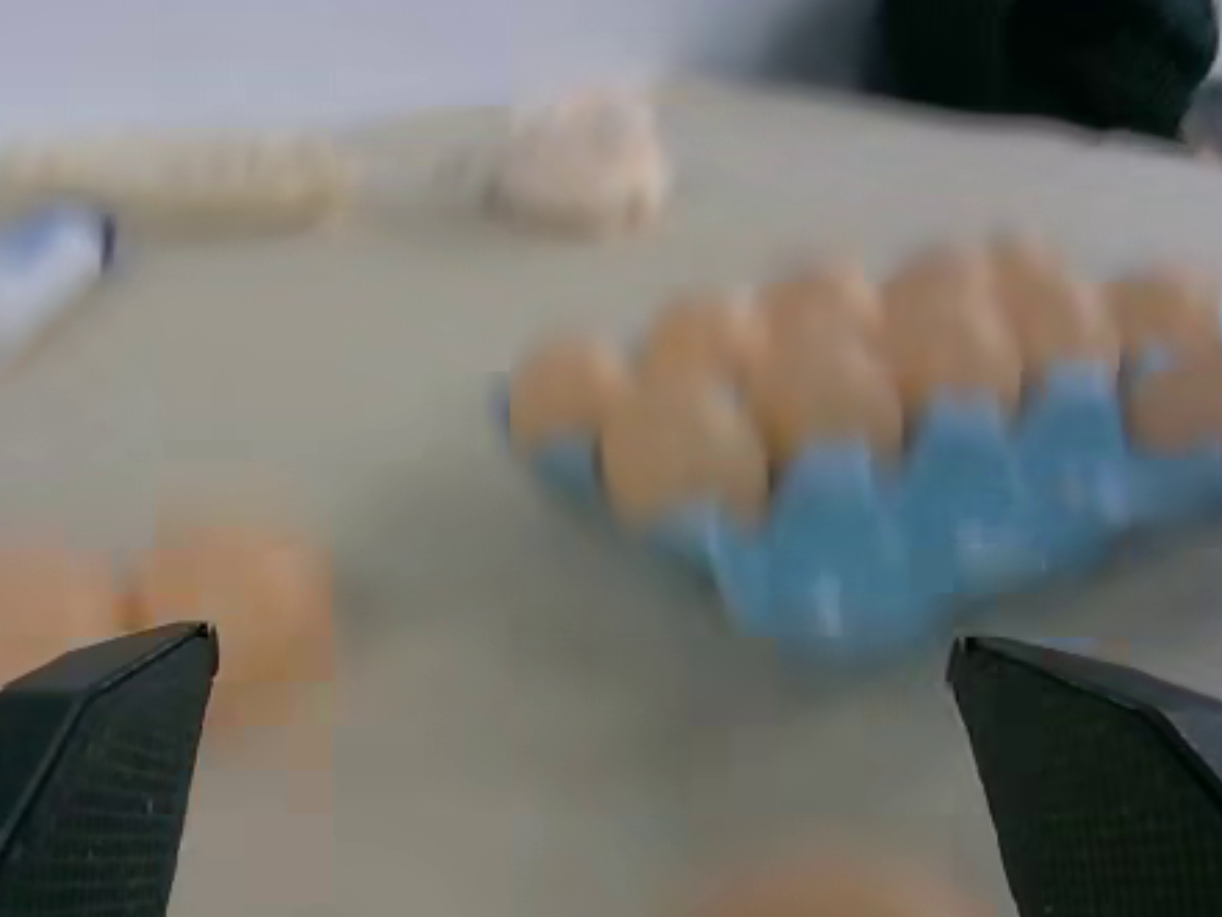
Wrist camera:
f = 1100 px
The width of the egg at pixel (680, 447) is 4 cm.
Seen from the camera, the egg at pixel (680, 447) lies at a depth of 25 cm.
